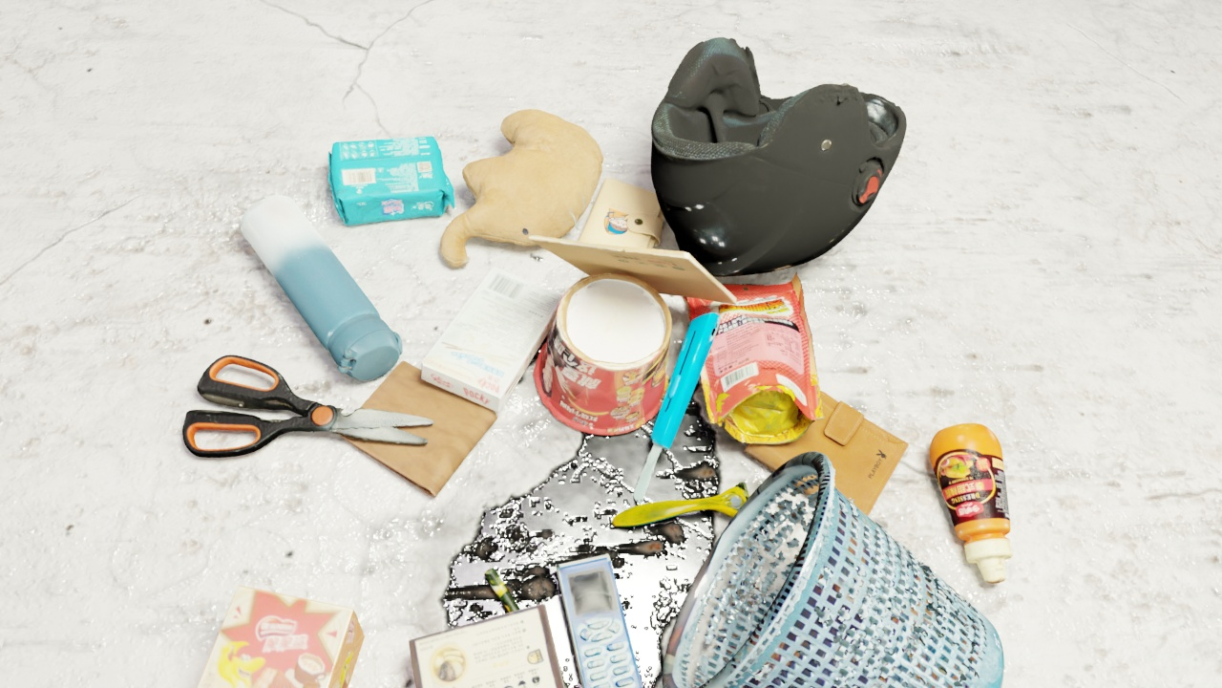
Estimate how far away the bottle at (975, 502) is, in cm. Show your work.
Edge pixels: (952, 426), (1003, 580)
Physical size parallel to the image plane: about 15.6 cm
Size in pixels = sqrt((1003 - 952)^2 + (580 - 426)^2) = 162 px
Focal length: about 880 px
Distance = focal length * physical size / size in pixels = 880 * 15.6 / 162 = 84.7 cm
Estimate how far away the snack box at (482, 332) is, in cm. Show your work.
Edge pixels: (524, 281), (456, 395)
Physical size parallel to the image plane: about 13.3 cm
Size in pixels = sqrt((524 - 456)^2 + (395 - 281)^2) = 133 px
Distance = focal length * physical size / size in pixels = 880 * 13.3 / 133 = 88.0 cm
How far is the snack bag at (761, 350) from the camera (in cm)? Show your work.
Edge pixels: (743, 284), (770, 445)
Physical size parallel to the image plane: about 16.6 cm
Size in pixels = sqrt((770 - 743)^2 + (445 - 284)^2) = 163 px
Distance = focal length * physical size / size in pixels = 880 * 16.6 / 163 = 89.6 cm
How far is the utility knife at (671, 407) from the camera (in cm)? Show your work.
Edge pixels: (707, 313), (641, 503)
Physical size parallel to the image plane: about 19.5 cm
Size in pixels = sqrt((707 - 641)^2 + (503 - 313)^2) = 201 px
Distance = focal length * physical size / size in pixels = 880 * 19.5 / 201 = 85.4 cm
